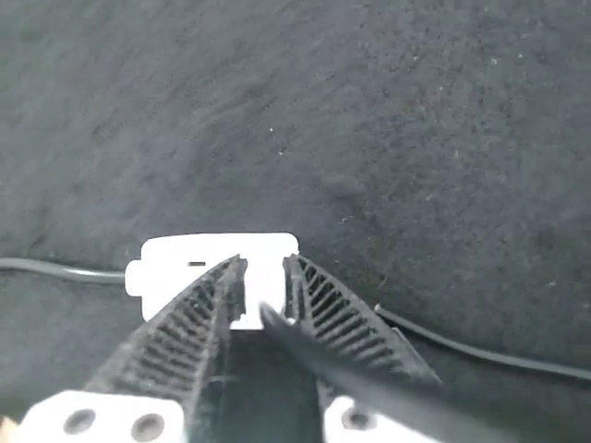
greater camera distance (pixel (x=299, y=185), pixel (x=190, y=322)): Pixel (x=299, y=185)
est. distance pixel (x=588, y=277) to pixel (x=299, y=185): 9 cm
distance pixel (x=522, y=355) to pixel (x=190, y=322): 10 cm
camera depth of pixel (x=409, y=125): 13 cm
